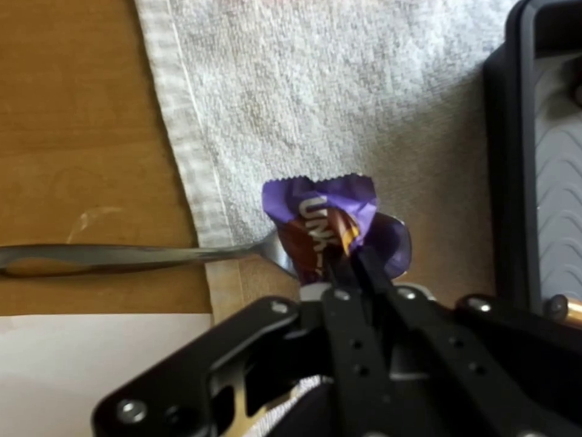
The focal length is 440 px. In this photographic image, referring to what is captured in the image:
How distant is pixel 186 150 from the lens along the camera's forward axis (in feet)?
0.671

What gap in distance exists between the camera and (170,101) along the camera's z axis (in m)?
0.201

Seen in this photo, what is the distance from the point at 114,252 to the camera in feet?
0.680

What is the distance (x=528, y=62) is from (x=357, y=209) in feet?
0.265

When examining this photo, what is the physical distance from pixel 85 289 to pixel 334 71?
0.518 ft

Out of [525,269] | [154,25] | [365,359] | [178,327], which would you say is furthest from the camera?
[178,327]

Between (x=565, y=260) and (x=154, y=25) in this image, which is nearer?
(x=154, y=25)

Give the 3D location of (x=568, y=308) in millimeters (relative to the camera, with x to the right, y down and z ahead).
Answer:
(128, 41, 211)

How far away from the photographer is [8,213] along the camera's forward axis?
0.675 feet

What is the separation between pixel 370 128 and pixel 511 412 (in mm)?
153

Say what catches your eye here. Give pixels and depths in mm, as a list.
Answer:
- wooden tabletop (32, 152): 203 mm
- metal spoon (166, 255): 207 mm

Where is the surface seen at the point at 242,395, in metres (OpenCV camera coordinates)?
(-0.012, 0.044, 0.110)

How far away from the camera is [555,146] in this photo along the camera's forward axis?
0.695 ft

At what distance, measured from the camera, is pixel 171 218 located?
21.1 centimetres

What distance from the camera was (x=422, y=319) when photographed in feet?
0.375

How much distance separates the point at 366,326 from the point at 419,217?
0.396 feet

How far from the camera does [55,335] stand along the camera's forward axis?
215 millimetres

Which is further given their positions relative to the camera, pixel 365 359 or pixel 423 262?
pixel 423 262
